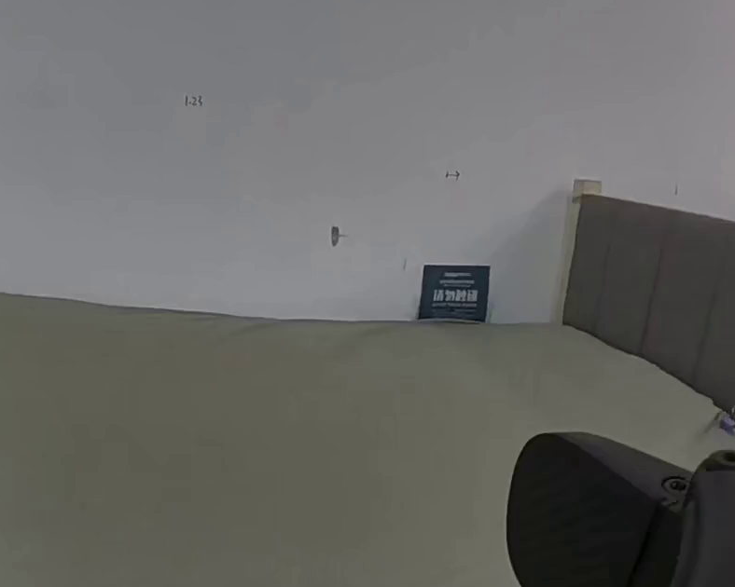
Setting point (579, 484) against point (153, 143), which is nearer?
point (579, 484)

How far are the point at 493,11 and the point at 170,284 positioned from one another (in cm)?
100.9

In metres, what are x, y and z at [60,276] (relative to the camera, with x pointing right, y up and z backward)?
(-0.698, 0.017, -1.078)

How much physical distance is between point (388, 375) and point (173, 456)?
1.381 feet

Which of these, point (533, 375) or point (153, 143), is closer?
point (533, 375)

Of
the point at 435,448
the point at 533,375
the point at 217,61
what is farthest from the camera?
the point at 217,61

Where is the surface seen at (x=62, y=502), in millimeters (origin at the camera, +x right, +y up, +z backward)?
(-291, -232, -462)

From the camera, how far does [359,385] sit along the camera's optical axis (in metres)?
0.862

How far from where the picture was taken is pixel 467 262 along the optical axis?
1.299 m

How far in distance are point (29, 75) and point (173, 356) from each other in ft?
2.380

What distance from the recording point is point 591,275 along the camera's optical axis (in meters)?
1.173

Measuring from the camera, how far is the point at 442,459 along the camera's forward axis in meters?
0.671

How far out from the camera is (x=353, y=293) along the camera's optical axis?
1.251 metres

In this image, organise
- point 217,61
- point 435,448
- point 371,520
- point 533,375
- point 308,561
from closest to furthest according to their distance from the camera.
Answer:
point 308,561 < point 371,520 < point 435,448 < point 533,375 < point 217,61

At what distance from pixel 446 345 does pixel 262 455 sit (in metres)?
0.540

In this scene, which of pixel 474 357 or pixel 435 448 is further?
pixel 474 357

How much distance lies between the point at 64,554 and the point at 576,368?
86.8 centimetres

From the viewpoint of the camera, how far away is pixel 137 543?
443 millimetres

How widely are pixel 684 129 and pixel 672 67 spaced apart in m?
0.179

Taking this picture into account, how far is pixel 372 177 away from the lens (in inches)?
46.76

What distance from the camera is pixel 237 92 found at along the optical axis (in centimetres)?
106.3

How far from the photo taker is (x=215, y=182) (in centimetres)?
110.6

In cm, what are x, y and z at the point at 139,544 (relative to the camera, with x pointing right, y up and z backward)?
(-19.6, -24.9, -44.4)
